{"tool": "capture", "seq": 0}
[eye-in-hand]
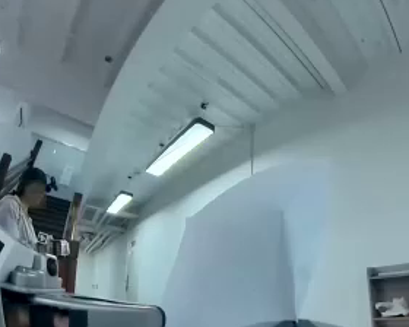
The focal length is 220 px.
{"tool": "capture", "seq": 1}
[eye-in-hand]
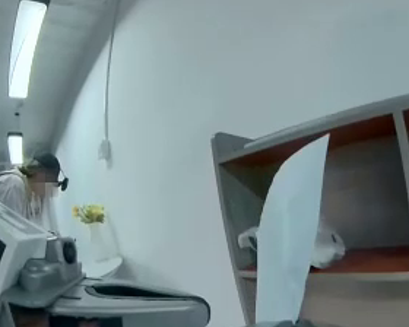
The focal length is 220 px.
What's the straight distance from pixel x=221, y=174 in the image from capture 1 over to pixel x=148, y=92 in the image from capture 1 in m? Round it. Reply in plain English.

About 0.7 m, straight-line.

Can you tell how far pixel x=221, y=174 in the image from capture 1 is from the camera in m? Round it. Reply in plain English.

Roughly 0.4 m from the viewpoint.

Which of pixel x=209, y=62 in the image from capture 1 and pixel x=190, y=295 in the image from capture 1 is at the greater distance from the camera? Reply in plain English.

Pixel x=209, y=62 in the image from capture 1, by depth.

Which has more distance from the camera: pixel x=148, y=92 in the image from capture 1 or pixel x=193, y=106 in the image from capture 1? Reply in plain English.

Pixel x=148, y=92 in the image from capture 1 is farther.

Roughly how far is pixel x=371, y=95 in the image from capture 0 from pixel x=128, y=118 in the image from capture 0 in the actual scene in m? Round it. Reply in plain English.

Approximately 2.4 m.

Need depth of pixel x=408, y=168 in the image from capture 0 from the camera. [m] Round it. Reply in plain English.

Somewhere near 0.9 m.

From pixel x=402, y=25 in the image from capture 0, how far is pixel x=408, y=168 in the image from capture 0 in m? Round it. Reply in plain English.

That's roughly 1.1 m.

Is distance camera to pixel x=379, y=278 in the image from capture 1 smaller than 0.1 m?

no

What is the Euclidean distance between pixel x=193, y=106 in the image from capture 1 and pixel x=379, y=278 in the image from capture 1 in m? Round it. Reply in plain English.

I get 0.7 m.

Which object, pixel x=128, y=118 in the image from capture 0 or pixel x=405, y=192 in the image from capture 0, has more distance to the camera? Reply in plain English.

Pixel x=128, y=118 in the image from capture 0 lies farther out.

